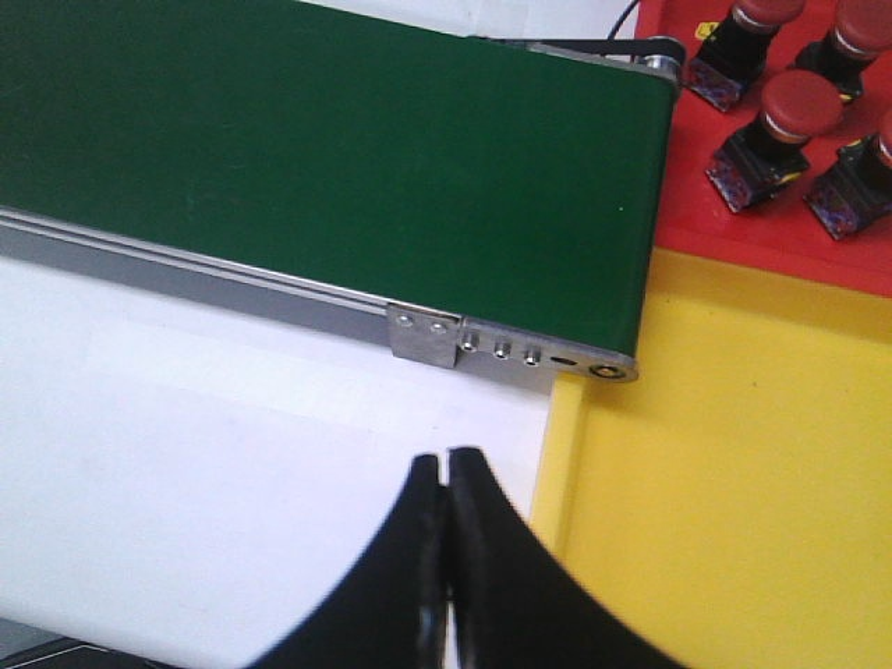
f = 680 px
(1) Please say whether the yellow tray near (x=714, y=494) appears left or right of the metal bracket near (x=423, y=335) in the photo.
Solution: right
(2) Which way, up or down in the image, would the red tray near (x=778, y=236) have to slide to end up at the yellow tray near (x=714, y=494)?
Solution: down
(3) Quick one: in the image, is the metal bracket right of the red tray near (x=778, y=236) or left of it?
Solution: left
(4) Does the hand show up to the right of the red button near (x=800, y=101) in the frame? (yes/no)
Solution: no
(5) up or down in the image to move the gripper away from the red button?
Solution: down
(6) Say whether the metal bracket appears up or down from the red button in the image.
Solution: down
